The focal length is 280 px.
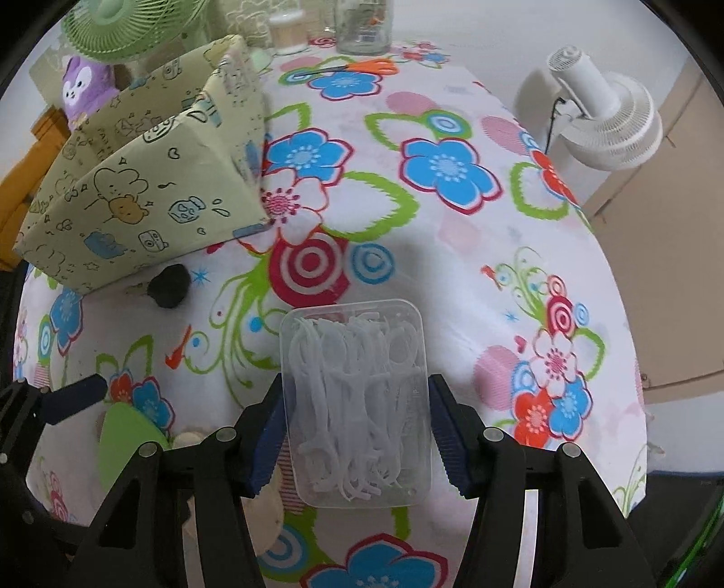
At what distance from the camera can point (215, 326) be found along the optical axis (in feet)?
0.496

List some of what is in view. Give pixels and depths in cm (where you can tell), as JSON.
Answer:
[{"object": "white fan", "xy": [607, 121]}, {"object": "flowered tablecloth", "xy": [452, 235], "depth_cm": 16.6}, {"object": "green fan", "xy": [118, 22]}, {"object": "purple plush toy", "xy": [86, 86]}, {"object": "storage box", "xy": [150, 190], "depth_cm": 10.0}]

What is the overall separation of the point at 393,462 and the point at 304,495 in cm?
4.2

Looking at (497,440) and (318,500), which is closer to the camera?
(497,440)

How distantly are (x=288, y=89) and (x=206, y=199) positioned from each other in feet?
0.712

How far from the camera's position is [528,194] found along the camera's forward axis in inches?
7.05

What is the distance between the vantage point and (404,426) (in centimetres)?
10.6

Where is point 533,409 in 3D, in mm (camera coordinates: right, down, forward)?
(102, 58, 132)

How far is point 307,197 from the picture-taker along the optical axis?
0.582ft

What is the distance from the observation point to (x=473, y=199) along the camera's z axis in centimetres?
17.6

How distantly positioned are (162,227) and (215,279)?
0.161ft

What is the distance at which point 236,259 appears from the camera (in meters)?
0.164

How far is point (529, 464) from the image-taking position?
0.205 ft

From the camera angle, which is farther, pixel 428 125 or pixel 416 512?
pixel 428 125

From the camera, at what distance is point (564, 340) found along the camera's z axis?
0.471 ft

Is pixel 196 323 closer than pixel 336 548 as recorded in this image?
No

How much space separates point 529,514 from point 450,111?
33.7cm

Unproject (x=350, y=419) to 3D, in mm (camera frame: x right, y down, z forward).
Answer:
(-4, 43, 103)
